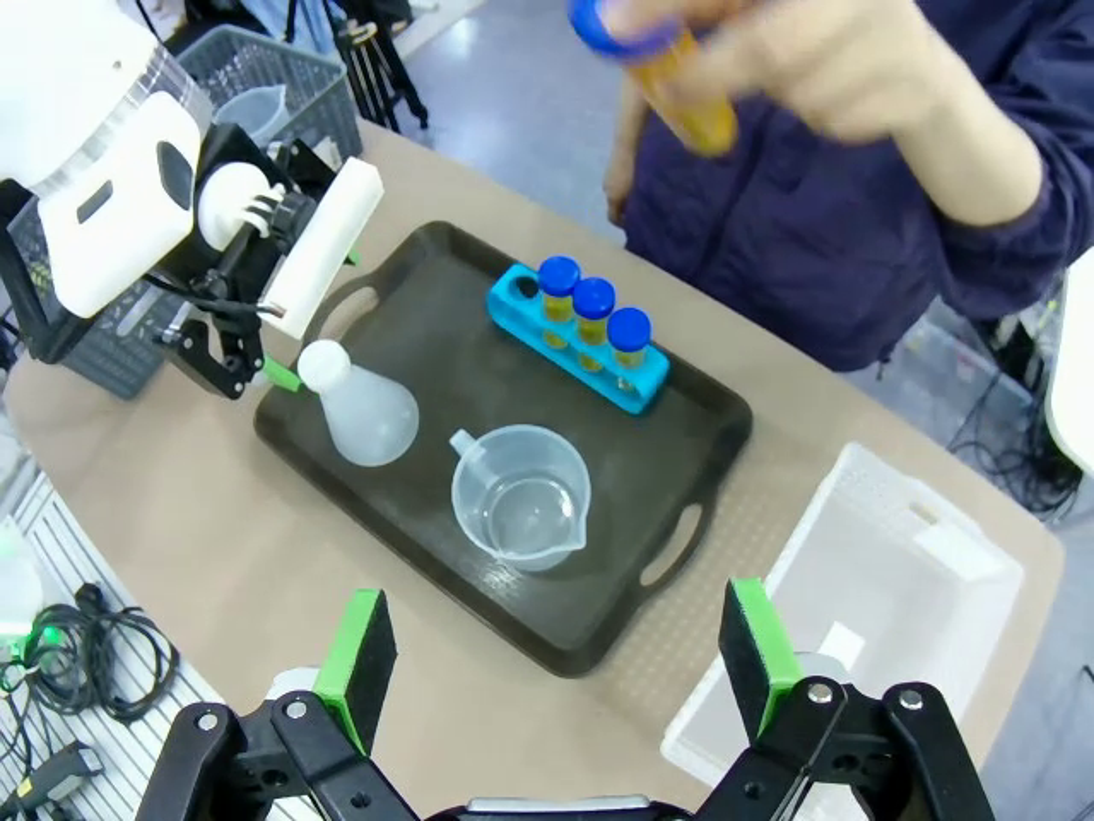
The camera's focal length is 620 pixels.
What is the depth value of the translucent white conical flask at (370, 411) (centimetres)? 48.2 cm
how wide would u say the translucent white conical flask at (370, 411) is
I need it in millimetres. 62 mm
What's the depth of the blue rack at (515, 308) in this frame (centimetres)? 53.7 cm
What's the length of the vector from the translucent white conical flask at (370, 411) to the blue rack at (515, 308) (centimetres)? 15.5 cm
